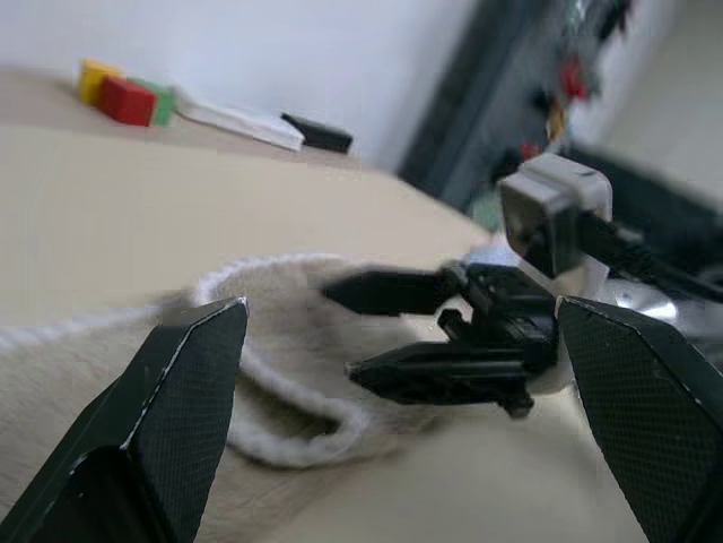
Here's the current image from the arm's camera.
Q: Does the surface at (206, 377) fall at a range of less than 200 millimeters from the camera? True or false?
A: true
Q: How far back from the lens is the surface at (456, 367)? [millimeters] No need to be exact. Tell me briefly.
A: About 179 millimeters from the camera.
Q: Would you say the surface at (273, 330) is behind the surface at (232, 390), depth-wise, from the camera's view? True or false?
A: true
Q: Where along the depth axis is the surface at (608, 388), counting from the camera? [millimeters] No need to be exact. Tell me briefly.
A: It's about 82 millimeters away.
